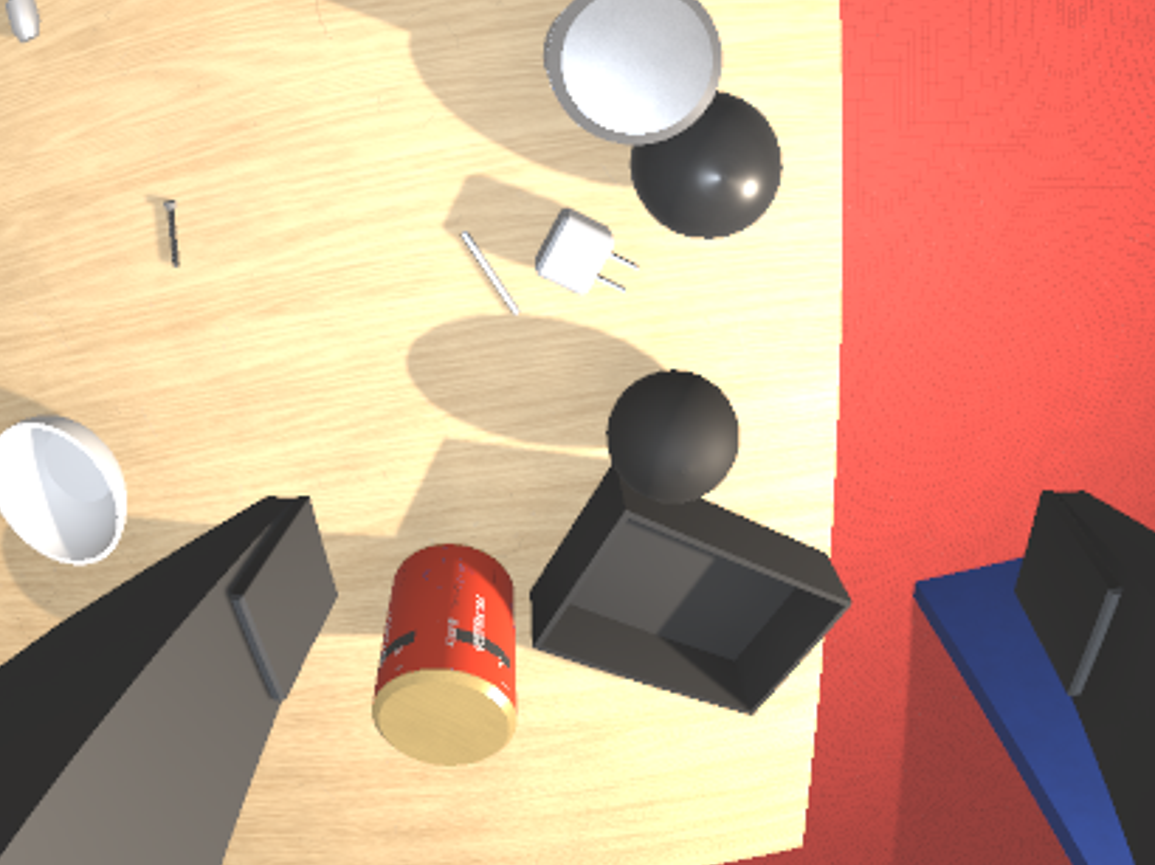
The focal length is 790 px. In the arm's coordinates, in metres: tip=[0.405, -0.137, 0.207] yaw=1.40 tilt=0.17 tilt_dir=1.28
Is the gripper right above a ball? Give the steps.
Ball: pixel (711, 170)
Going straight down, the gripper lands at: (565, 158)
Error right in the picture ≈ 0.055 m
Error up in the picture ≈ 0.003 m
Picture right, in the arm's axes = (cos(yaw), sin(yaw)) = (cos(1.40), sin(1.40)) = (0.170, 0.985)
Picture up, in the arm's axes = (-sin(yaw), cos(yaw)) = (-0.985, 0.170)
Move = error right × picture right + error up × picture up = 0.055 × (0.170, 0.985) + 0.003 × (-0.985, 0.170) = (0.006, 0.055) m
Target = tip + move = (0.405, -0.137) + (0.006, 0.055) = (0.411, -0.082) m
Length of the move = √(0.006² + 0.055²) = 0.055 m
Lined up (within 0.02 m)? 0.055 ≥ 0.02, so no
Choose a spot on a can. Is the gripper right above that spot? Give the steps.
Can: pixel (635, 60)
Going straight down, the gripper lands at: (565, 158)
Error right in the picture ≈ 0.018 m
Error up in the picture ≈ 0.050 m
Picture right, in the arm's axes = (cos(yaw), sin(yaw)) = (cos(1.40), sin(1.40)) = (0.170, 0.985)
Picture up, in the arm's axes = (-sin(yaw), cos(yaw)) = (-0.985, 0.170)
Move = error right × picture right + error up × picture up = 0.018 × (0.170, 0.985) + 0.050 × (-0.985, 0.170) = (-0.046, 0.026) m
Target = tip + move = (0.405, -0.137) + (-0.046, 0.026) = (0.359, -0.111) m
Length of the move = √((-0.046)² + 0.026²) = 0.053 m
Lined up (within 0.02 m)? 0.053 ≥ 0.02, so no
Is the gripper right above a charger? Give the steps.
Charger: pixel (578, 252)
Going straight down, the gripper lands at: (565, 158)
Error right in the picture ≈ 0.003 m
Error up in the picture ≈ -0.039 m
Picture right, in the arm's axes = (cos(yaw), sin(yaw)) = (cos(1.40), sin(1.40)) = (0.170, 0.985)
Picture up, in the arm's axes = (-sin(yaw), cos(yaw)) = (-0.985, 0.170)
Move = error right × picture right + error up × picture up = 0.003 × (0.170, 0.985) + (-0.039) × (-0.985, 0.170) = (0.039, -0.004) m
Target = tip + move = (0.405, -0.137) + (0.039, -0.004) = (0.444, -0.141) m
Length of the move = √(0.039² + (-0.004)²) = 0.039 m
Lined up (within 0.02 m)? 0.039 ≥ 0.02, so no
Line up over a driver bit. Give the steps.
Driver bit: pixel (491, 271)
Going straight down, the gripper lands at: (565, 158)
Error right in the picture ≈ -0.039 m
Error up in the picture ≈ -0.051 m
Picture right, in the arm's axes = (cos(yaw), sin(yaw)) = (cos(1.40), sin(1.40)) = (0.170, 0.985)
Picture up, in the arm's axes = (-sin(yaw), cos(yaw)) = (-0.985, 0.170)
Move = error right × picture right + error up × picture up = -0.039 × (0.170, 0.985) + (-0.051) × (-0.985, 0.170) = (0.044, -0.047) m
Target = tip + move = (0.405, -0.137) + (0.044, -0.047) = (0.449, -0.184) m
Length of the move = √(0.044² + (-0.047)²) = 0.064 m
Lined up before moving (within 0.02 m)? 0.064 ≥ 0.02, so no
